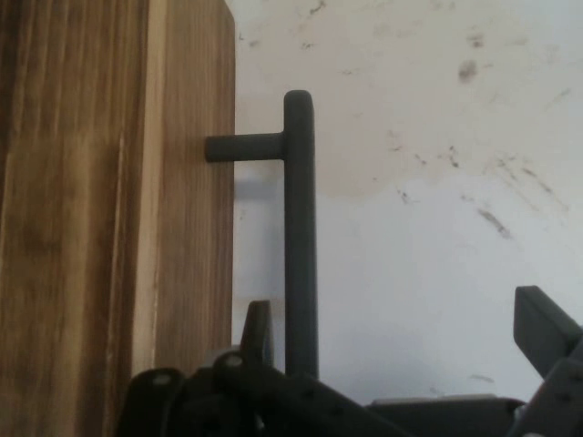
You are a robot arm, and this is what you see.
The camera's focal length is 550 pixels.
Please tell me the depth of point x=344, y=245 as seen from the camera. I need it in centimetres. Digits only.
32.4
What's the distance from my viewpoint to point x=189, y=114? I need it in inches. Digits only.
10.3
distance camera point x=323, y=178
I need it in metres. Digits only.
0.334
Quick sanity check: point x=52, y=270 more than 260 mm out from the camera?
no
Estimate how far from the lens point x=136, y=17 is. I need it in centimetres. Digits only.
23.1
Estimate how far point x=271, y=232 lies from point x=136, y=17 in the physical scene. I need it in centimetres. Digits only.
14.8
